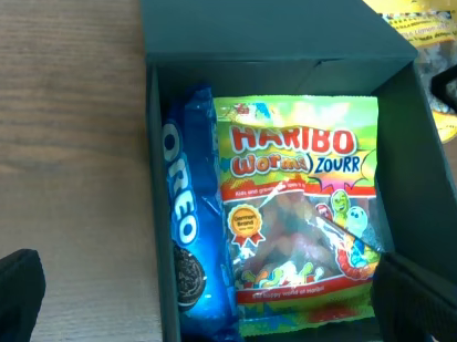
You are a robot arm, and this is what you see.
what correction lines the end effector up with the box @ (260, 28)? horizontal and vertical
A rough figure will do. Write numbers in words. Right four centimetres and up three centimetres
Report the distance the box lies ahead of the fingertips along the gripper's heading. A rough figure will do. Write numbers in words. Twenty-one centimetres
